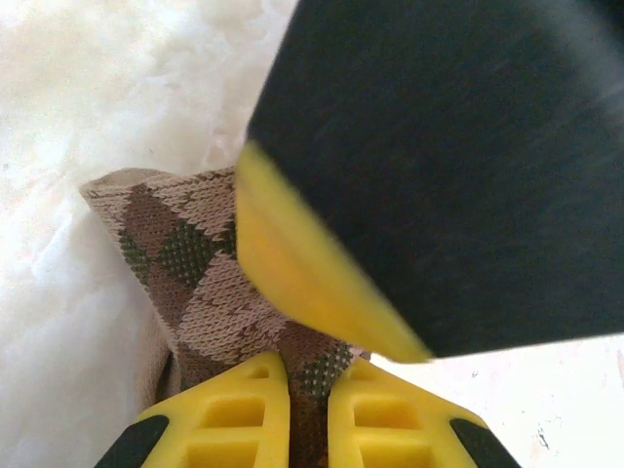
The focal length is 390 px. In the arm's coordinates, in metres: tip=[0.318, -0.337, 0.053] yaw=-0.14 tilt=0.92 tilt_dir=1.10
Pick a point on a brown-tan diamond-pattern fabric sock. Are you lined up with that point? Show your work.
Brown-tan diamond-pattern fabric sock: at (170, 223)
Spot straight below the gripper: (308, 377)
Offset right in the picture ~ -0.038 m
Offset up in the picture ~ 0.031 m
Picture right, in the arm's axes = (cos(yaw), sin(yaw)) = (cos(-0.14), sin(-0.14)) = (0.990, -0.140)
Picture up, in the arm's axes = (-sin(yaw), cos(yaw)) = (0.140, 0.990)
Move = offset right * picture right + offset up * picture up = -0.038 * (0.990, -0.140) + 0.031 * (0.140, 0.990) = (-0.033, 0.036) m
Goal = tip + move = (0.318, -0.337) + (-0.033, 0.036) = (0.285, -0.301) m
Distance to move = sqrt((-0.033)**2 + 0.036**2) = 0.049 m
Lined up (within 0.02 m)? 0.049 >= 0.02, so no
